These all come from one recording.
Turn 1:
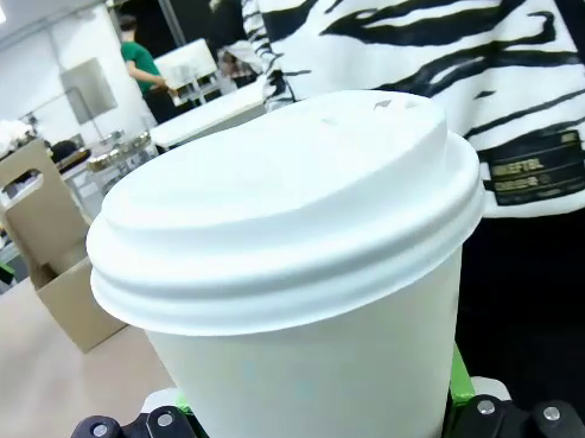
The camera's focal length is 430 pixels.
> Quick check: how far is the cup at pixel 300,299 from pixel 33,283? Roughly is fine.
Around 19 inches
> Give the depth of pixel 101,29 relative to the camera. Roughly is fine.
Around 210 inches
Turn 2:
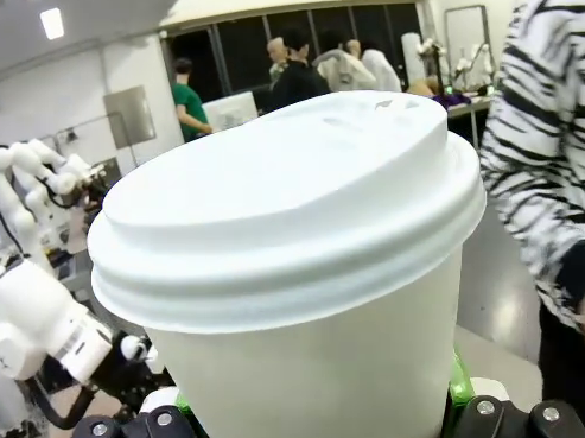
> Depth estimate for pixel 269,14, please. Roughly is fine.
Around 242 inches
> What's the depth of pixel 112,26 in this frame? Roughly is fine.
Around 189 inches
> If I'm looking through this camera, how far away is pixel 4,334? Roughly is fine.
Around 19 inches
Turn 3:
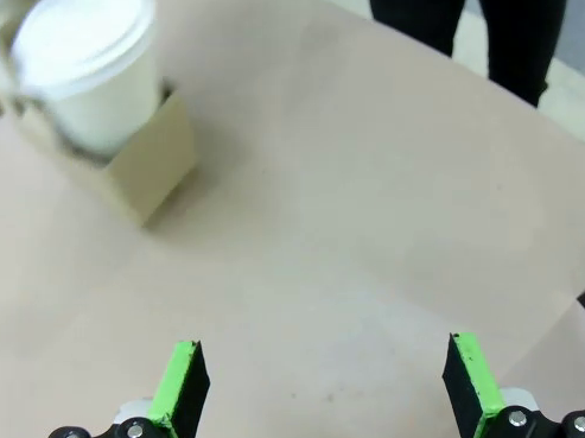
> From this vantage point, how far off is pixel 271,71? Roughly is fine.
Around 17 inches
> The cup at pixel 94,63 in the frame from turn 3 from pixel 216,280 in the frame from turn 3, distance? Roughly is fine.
Around 7 inches
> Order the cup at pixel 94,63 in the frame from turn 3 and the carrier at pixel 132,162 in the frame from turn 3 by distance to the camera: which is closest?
The cup
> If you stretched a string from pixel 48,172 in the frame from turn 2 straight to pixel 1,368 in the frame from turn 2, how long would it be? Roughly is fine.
Around 77 inches
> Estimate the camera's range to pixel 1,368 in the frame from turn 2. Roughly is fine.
Around 19 inches
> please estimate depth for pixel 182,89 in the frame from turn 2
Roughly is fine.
Around 161 inches
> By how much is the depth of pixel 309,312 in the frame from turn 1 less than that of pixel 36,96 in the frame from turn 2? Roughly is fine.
198 inches
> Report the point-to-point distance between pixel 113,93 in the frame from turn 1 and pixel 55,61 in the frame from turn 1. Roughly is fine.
Around 39 inches
